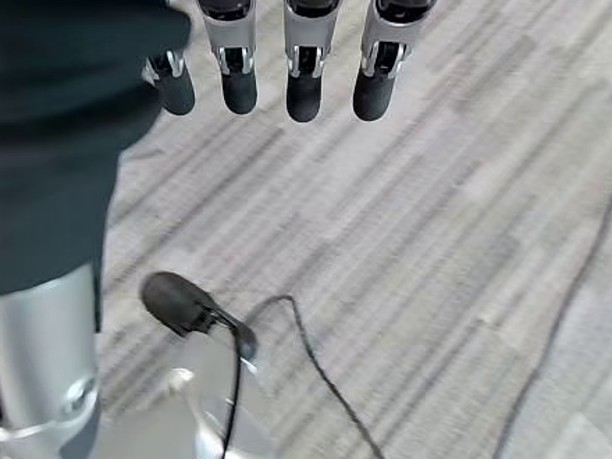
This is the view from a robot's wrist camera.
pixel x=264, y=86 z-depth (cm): 67.8
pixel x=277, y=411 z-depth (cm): 60.8
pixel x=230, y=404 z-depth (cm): 43.3
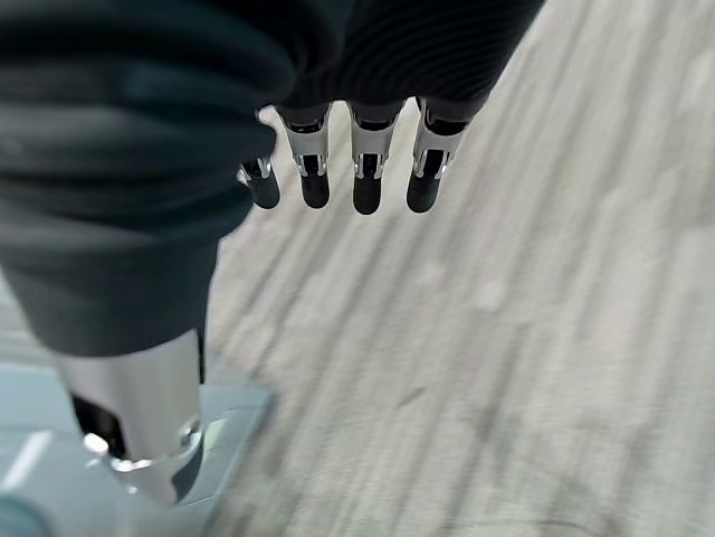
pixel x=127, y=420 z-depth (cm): 6.2
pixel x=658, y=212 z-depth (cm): 55.3
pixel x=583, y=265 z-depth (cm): 55.4
